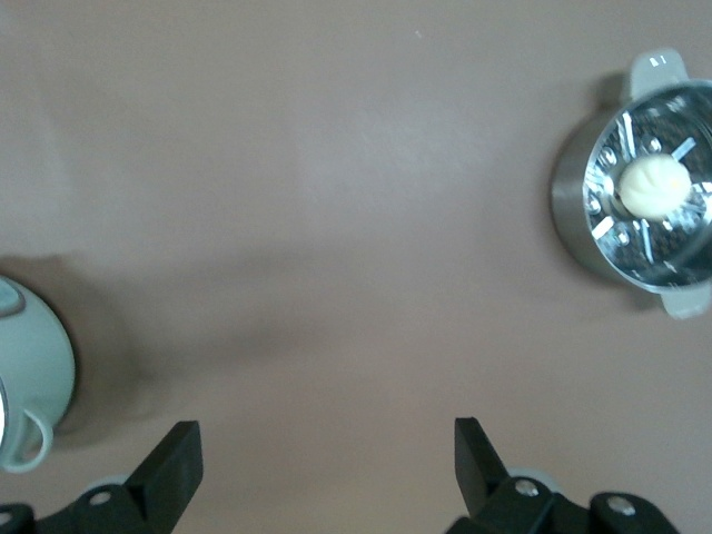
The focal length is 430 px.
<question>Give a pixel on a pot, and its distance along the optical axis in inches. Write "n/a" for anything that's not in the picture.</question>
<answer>28,385, 17.7 inches</answer>
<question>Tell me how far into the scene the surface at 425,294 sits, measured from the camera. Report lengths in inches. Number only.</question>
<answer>22.2</answer>
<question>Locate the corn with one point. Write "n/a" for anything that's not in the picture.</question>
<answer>n/a</answer>
